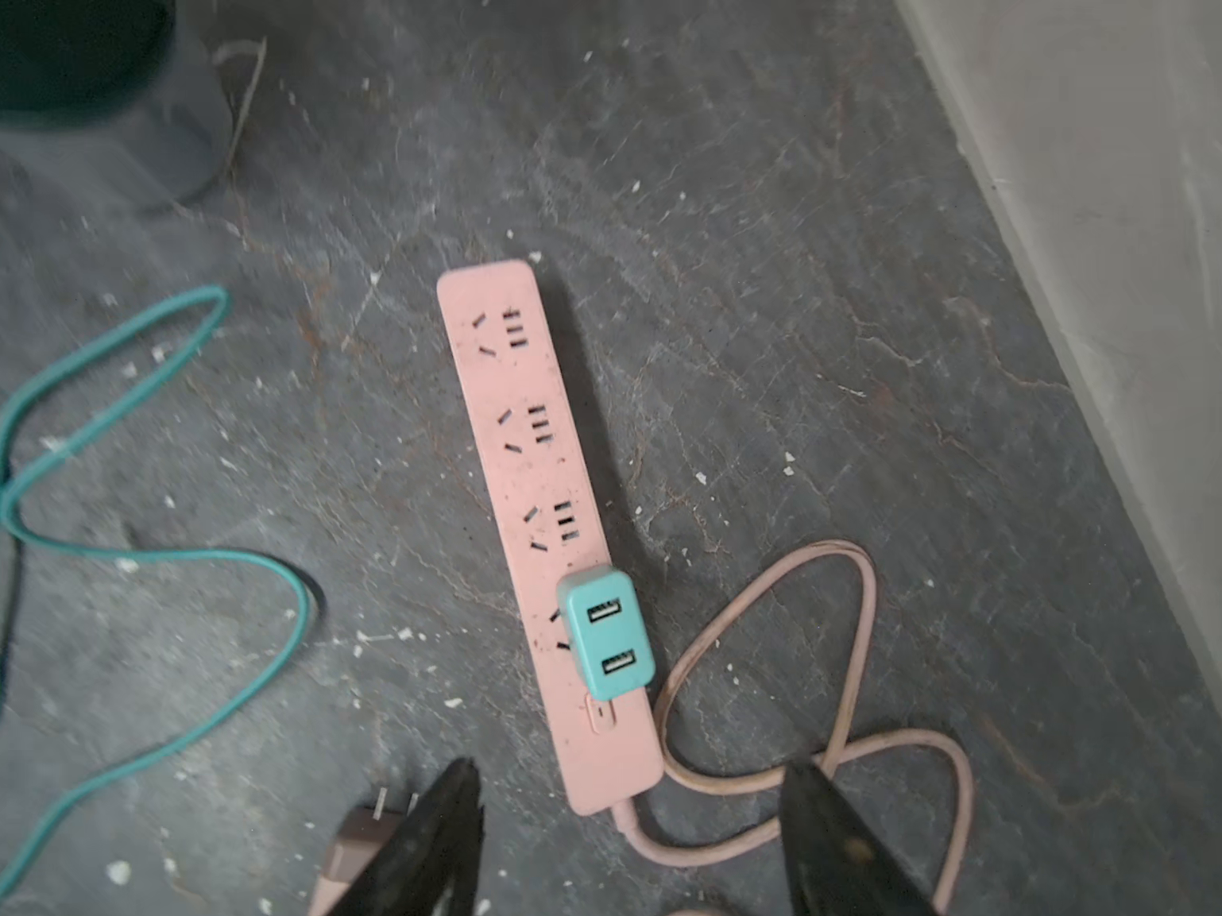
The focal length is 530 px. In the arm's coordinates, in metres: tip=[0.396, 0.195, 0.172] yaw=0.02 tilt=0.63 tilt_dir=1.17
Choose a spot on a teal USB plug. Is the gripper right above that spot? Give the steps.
Teal USB plug: pixel (597, 597)
Where the gripper would land: (551, 639)
Error right in the image ≈ 0.010 m
Error up in the image ≈ 0.021 m
Image right, in the arm's axes = (cos(yaw), sin(yaw)) = (cos(0.02), sin(0.02)) = (1.000, 0.020)
Image up, in the arm's axes = (-sin(yaw), cos(yaw)) = (-0.020, 1.000)
Move = error right × image right + error up × image up = 0.010 × (1.000, 0.020) + 0.021 × (-0.020, 1.000) = (0.010, 0.021) m
New position = tip + move = (0.396, 0.195) + (0.010, 0.021) = (0.406, 0.216) m
Length of the move = √(0.010² + 0.021²) = 0.023 m
Lined up (within 0.02 m)? 0.023 ≥ 0.02, so no
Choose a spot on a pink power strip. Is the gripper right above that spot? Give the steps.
Pink power strip: pixel (491, 303)
Where the gripper would land: (551, 639)
Error right in the image ≈ -0.029 m
Error up in the image ≈ 0.137 m
Image right, in the arm's axes = (cos(yaw), sin(yaw)) = (cos(0.02), sin(0.02)) = (1.000, 0.020)
Image up, in the arm's axes = (-sin(yaw), cos(yaw)) = (-0.020, 1.000)
Move = error right × image right + error up × image up = -0.029 × (1.000, 0.020) + 0.137 × (-0.020, 1.000) = (-0.032, 0.136) m
New position = tip + move = (0.396, 0.195) + (-0.032, 0.136) = (0.364, 0.331) m
Length of the move = √((-0.032)² + 0.136²) = 0.140 m
Lined up (within 0.02 m)? 0.140 ≥ 0.02, so no
